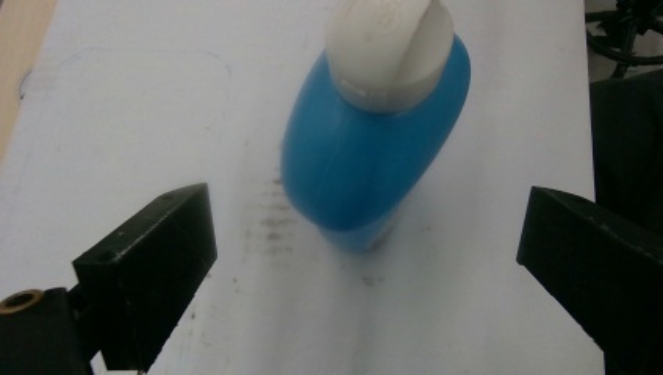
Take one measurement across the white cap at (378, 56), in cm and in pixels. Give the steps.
Actual size ≈ 3.1 cm
Edge pixels: (327, 56), (447, 56)
Apparent size = 447 - 327 = 120 px
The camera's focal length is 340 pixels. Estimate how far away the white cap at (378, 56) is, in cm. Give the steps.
Distance = focal length * actual size / apparent size = 340 * 3.1 / 120 = 8.8 cm
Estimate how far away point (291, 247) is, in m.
0.266
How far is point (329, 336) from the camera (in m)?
0.248
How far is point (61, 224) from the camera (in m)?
0.290
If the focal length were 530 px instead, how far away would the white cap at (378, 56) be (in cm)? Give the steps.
Distance = focal length * actual size / apparent size = 530 * 3.1 / 120 = 13.7 cm
